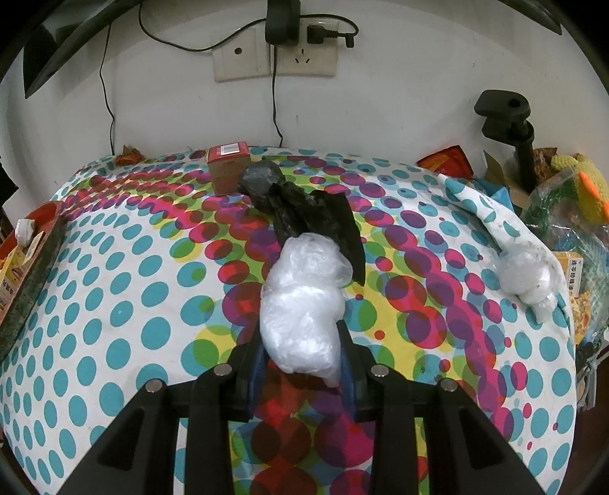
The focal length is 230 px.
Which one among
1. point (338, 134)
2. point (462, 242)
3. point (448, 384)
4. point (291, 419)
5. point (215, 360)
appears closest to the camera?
point (448, 384)

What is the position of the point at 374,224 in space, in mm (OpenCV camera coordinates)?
(67, -35, 203)

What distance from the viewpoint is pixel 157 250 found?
0.184 m

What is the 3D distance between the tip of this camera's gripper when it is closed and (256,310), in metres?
0.035

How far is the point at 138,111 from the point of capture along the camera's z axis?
0.929ft

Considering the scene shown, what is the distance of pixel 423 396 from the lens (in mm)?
64

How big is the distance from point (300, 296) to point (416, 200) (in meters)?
0.202

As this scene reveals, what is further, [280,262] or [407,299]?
[407,299]

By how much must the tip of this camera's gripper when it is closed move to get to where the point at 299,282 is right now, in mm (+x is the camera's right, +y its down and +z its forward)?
(-1, -27, -18)

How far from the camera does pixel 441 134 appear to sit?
0.253 m

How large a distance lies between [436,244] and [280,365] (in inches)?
6.85

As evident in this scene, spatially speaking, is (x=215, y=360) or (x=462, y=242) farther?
(x=462, y=242)

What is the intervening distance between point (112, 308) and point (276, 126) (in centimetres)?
30.6

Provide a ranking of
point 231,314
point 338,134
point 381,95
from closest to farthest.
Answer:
point 231,314 < point 381,95 < point 338,134

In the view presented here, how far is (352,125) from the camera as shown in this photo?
0.279m

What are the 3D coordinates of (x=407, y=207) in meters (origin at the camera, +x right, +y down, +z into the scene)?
(0.113, -0.058, 0.223)

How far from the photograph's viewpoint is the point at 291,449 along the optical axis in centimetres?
9.1

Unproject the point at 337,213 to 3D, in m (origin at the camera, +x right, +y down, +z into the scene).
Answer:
(0.022, -0.030, 0.137)

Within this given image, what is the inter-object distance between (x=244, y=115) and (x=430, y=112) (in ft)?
0.877

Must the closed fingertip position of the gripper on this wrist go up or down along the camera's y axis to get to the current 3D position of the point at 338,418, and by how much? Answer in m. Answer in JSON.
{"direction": "down", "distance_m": 0.045}

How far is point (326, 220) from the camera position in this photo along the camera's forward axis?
0.491ft

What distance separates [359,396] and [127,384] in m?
0.141

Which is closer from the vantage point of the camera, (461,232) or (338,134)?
(461,232)

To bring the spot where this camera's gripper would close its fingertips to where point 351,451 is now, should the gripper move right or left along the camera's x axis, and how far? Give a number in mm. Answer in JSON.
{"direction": "right", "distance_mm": 25}

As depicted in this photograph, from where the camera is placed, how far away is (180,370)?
11.7 cm

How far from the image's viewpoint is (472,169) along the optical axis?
0.274 m

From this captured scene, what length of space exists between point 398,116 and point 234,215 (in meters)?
0.253
